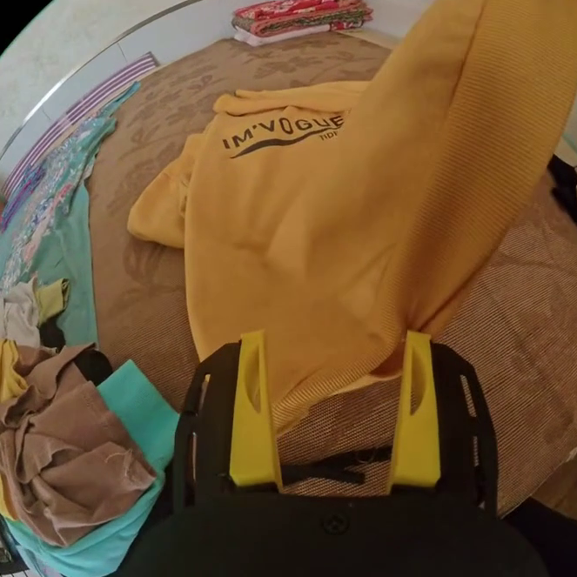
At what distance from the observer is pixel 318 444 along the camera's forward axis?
22.8 cm

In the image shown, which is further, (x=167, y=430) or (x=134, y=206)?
(x=134, y=206)

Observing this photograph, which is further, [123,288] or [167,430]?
[123,288]

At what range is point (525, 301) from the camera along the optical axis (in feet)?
0.762

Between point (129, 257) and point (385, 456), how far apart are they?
517 mm

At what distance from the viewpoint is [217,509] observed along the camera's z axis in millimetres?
44

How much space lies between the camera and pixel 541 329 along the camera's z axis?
0.683ft

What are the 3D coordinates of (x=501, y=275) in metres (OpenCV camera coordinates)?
(0.288, -0.032, 0.257)

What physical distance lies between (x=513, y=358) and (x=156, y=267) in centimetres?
54.0

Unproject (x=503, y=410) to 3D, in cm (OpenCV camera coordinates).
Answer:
(23.8, 13.0, 18.1)

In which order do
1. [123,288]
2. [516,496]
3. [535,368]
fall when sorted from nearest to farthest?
[516,496], [535,368], [123,288]

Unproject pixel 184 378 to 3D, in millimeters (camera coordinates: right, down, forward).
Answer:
(-140, 110, 298)

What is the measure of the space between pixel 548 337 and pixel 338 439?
31.4cm

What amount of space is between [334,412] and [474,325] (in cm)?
20.2

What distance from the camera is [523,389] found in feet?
0.601

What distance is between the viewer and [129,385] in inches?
9.87

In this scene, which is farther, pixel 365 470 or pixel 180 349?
pixel 180 349

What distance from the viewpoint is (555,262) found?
9.46 inches

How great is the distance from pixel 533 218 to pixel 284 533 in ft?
1.684

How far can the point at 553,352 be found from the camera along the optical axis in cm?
18.9

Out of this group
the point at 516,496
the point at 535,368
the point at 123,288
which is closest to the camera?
the point at 516,496

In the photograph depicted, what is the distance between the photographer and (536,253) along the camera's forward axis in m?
0.255

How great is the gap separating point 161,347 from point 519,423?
475mm
